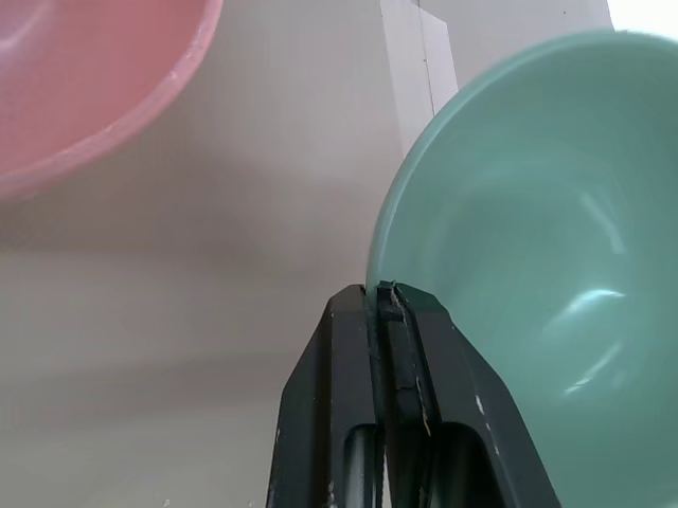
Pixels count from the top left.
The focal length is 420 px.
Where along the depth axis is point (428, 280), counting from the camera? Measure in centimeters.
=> 12.1 centimeters.
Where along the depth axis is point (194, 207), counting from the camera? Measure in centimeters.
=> 13.7 centimeters.
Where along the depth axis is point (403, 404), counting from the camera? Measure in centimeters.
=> 6.4 centimeters.
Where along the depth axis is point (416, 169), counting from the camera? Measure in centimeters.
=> 9.4 centimeters.
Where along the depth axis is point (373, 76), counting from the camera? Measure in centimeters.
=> 21.2 centimeters.
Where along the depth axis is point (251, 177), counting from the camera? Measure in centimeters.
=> 15.3 centimeters.
